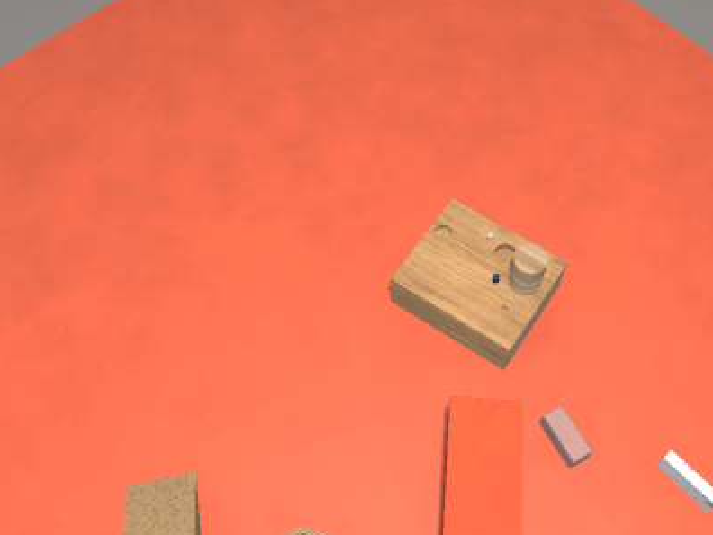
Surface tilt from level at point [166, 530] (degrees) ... 22 deg
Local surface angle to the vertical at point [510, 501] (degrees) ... 89 deg
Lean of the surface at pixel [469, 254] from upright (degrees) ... 90 deg
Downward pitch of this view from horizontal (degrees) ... 62 deg
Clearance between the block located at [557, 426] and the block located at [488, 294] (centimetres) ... 7 centimeters
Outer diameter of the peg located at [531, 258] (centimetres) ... 3 centimeters
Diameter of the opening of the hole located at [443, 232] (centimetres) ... 2 centimeters
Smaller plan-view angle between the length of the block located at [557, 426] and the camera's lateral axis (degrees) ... 63 deg
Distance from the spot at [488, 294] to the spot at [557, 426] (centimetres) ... 15 centimeters
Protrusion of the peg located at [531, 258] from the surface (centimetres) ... 5 centimeters
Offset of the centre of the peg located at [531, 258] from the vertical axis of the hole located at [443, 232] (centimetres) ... 10 centimeters
